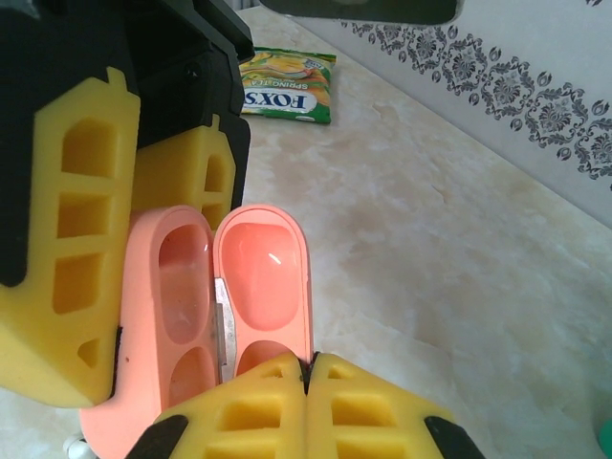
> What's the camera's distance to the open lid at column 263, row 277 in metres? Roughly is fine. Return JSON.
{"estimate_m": 0.09}
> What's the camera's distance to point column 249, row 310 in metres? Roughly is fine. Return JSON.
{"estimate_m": 0.09}
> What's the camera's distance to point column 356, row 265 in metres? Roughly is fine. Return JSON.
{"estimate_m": 0.34}
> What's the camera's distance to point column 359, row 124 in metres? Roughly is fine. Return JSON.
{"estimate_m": 0.48}
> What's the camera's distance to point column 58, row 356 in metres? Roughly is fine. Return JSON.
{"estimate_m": 0.06}
